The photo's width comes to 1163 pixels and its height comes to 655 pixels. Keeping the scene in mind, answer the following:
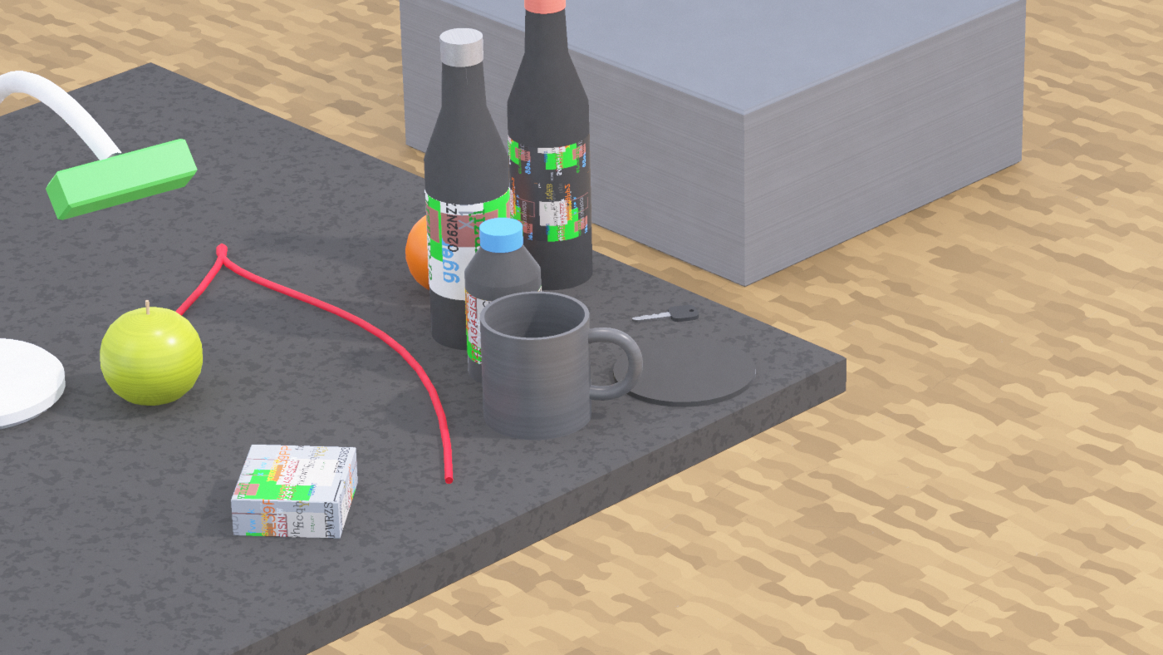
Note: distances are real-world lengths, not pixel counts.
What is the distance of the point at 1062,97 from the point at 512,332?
2.171 metres

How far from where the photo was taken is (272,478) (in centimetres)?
266.3

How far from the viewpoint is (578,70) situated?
176.81 inches

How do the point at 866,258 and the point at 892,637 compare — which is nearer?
the point at 892,637

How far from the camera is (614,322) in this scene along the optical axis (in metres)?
2.923

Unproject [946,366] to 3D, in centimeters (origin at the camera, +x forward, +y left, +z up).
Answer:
(422.9, -38.4, -4.1)

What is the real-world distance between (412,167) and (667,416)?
196.3cm

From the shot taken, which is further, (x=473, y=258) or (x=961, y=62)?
(x=961, y=62)

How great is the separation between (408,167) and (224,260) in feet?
5.595

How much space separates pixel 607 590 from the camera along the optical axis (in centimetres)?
382.5

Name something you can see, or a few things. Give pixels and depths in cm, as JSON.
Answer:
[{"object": "bottle", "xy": [551, 151], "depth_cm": 292.3}, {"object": "key", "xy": [673, 314], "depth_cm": 292.5}]

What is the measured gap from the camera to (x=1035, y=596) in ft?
12.458

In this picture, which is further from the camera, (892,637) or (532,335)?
(892,637)

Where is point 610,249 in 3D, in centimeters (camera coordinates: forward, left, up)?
(450.4, -3.3, 8.7)

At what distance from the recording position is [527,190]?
2.942 meters

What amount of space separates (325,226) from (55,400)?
0.341 meters

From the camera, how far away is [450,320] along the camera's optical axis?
2881 millimetres

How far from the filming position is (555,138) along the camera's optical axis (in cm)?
291.9
